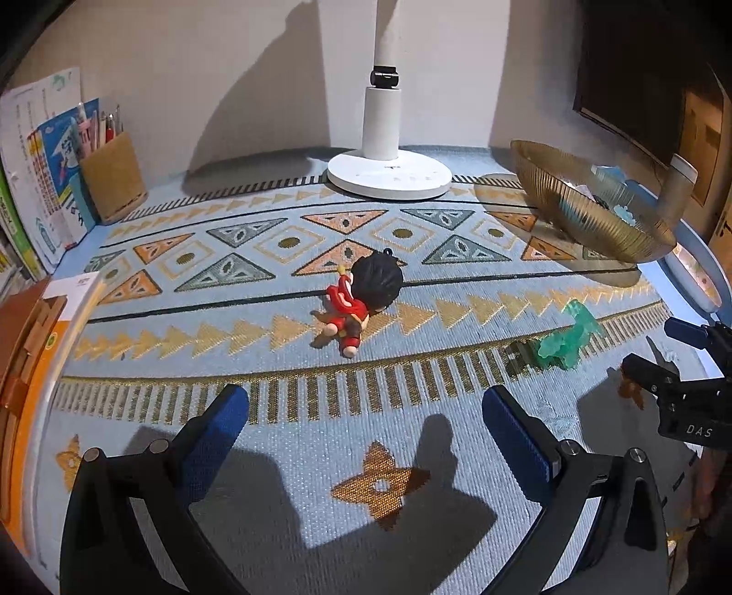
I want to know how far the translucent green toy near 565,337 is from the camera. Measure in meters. 0.131 meters.
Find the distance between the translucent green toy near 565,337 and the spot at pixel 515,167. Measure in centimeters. 24.5 centimeters.
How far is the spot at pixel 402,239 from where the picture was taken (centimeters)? 23.7 centimeters.
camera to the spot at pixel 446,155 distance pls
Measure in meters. 0.397 meters.
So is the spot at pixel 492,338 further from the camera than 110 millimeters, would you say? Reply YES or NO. YES.
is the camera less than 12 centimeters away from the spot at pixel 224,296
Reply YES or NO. NO.
